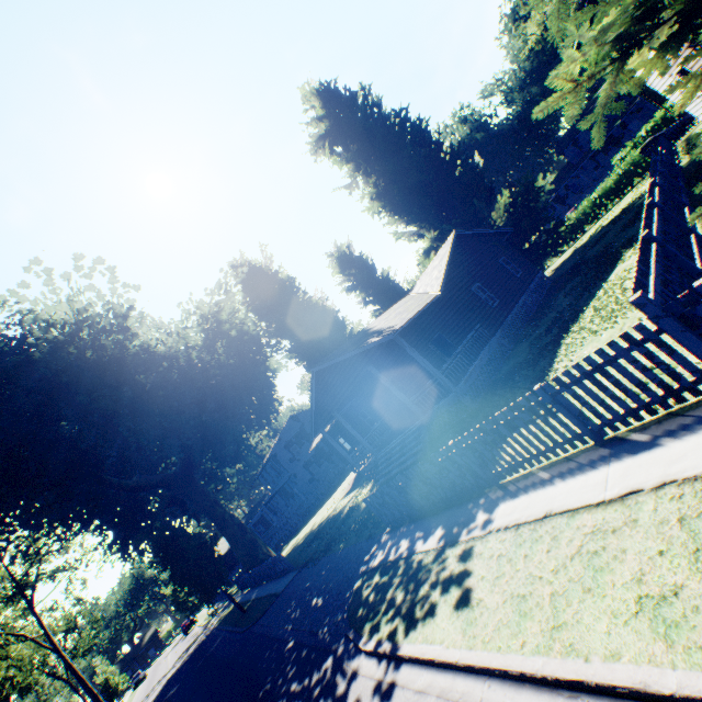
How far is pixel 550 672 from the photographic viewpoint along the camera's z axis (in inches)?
133

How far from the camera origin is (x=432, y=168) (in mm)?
26609

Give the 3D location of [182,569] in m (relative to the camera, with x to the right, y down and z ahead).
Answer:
(-10.01, 13.01, 20.88)

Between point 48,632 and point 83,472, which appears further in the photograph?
point 48,632

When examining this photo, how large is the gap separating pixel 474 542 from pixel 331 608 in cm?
597

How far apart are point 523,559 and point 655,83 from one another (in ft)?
80.3

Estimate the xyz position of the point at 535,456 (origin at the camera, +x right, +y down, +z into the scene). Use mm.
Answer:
(3468, 1986, 6586)

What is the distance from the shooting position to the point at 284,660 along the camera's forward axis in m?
9.86

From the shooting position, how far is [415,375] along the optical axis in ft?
72.1

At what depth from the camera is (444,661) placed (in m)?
4.70

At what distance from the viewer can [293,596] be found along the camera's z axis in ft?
48.8

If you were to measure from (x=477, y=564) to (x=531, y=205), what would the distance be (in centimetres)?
2769

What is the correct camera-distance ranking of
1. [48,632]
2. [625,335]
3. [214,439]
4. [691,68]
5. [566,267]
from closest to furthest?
[625,335] → [691,68] → [566,267] → [214,439] → [48,632]

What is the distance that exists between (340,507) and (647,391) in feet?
73.2

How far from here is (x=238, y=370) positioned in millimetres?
30859

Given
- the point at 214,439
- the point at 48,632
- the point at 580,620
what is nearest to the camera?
the point at 580,620

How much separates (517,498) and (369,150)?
95.1ft

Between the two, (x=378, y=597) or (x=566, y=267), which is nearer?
(x=378, y=597)

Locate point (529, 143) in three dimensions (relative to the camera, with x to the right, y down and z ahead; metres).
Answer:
(33.20, -38.71, 65.38)

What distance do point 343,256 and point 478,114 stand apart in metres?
65.9

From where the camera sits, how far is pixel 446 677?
4.59 metres

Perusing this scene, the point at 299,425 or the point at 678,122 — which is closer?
the point at 678,122

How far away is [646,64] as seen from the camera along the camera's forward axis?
362cm
